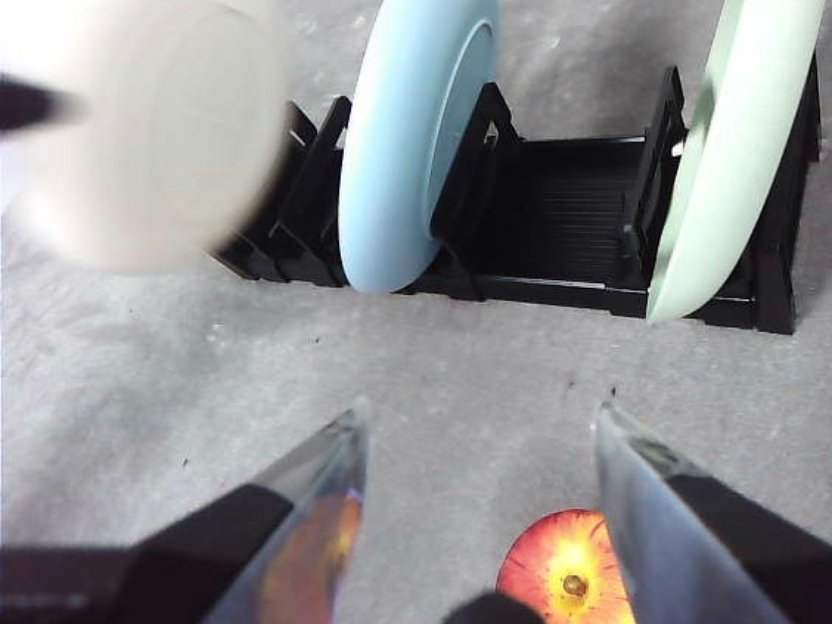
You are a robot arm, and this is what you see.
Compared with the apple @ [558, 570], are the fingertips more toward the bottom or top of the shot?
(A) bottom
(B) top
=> (B) top
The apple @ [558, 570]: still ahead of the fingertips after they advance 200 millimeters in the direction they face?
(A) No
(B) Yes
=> (A) No
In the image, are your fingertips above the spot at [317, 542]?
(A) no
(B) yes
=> (B) yes
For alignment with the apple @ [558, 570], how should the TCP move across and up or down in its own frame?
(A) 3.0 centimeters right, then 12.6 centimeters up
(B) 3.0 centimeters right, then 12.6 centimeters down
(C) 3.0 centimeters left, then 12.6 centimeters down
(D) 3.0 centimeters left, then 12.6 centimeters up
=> (B) 3.0 centimeters right, then 12.6 centimeters down
